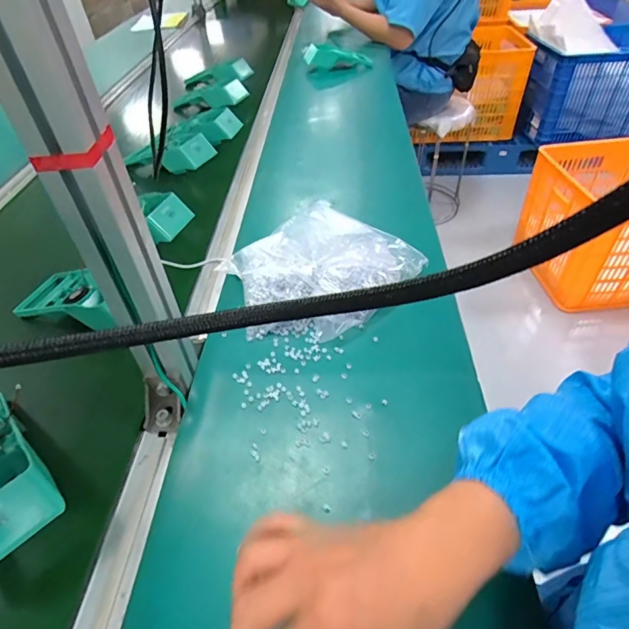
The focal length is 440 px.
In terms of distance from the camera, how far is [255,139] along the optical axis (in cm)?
94.4

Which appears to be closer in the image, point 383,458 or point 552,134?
point 383,458

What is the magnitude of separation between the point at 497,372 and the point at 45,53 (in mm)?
1269

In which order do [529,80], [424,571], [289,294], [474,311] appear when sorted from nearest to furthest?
[424,571]
[289,294]
[474,311]
[529,80]

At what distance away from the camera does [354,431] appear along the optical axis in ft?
1.36

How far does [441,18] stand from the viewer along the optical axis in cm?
143.6

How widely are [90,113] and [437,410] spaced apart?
375mm

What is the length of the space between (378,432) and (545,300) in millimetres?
1402

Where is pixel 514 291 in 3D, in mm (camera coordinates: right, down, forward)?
(728, -84, 1586)

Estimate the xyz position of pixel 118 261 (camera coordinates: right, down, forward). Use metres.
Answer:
(-0.149, -0.040, 0.332)

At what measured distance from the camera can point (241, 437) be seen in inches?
16.30

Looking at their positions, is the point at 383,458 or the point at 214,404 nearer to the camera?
the point at 383,458

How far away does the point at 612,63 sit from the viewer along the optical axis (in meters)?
1.87

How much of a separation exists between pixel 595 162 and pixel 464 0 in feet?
2.48

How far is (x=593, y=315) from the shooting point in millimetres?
1500

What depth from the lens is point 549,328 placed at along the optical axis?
4.657 feet

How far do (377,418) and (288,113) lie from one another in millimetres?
892

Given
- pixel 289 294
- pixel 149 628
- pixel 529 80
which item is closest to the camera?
pixel 149 628

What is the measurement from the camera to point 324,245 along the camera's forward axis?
560 millimetres

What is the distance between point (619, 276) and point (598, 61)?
103.8cm

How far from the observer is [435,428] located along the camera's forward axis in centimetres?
41.3

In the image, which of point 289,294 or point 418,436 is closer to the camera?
point 418,436

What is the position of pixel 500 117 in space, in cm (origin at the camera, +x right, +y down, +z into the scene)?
(91.1, -96.5, 213.3)
